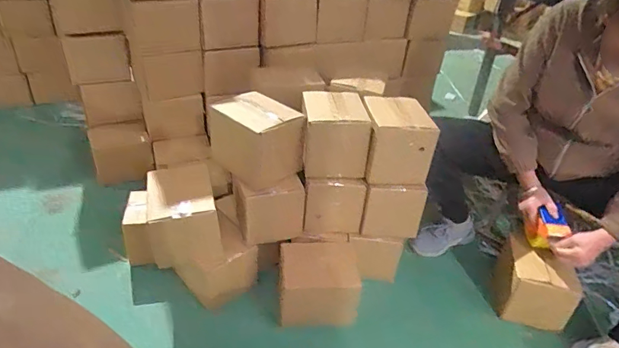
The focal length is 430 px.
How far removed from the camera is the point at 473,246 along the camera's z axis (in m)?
1.380

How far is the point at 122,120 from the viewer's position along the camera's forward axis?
1.632 metres

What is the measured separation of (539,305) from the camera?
3.664 ft

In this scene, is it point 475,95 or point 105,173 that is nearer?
point 105,173

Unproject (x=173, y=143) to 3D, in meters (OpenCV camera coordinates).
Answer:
(-0.488, -0.110, 1.529)

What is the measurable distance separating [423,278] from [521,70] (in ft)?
2.165

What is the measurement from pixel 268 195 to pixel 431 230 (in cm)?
61.3

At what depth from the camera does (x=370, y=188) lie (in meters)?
1.116

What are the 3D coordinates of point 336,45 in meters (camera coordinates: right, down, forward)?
(0.098, -0.470, 1.564)

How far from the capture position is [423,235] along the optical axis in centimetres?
139.1

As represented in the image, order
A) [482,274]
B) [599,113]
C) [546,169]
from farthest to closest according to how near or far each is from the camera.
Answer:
[482,274], [546,169], [599,113]

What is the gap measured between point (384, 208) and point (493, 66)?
4.134 feet

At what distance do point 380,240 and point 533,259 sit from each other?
403mm

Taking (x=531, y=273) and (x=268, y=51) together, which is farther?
(x=268, y=51)

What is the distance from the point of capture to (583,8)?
98.8 centimetres

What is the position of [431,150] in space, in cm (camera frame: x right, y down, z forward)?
(30.1, -5.7, 105.3)

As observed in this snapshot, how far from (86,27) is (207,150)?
23.40 inches

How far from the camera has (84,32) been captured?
1462mm

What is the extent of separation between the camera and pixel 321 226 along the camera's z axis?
1.167 meters

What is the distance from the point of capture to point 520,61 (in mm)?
1096

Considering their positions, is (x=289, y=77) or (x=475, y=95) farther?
(x=475, y=95)

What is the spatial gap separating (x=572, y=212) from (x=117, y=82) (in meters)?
1.644

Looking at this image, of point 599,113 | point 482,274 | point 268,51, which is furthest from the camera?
point 268,51
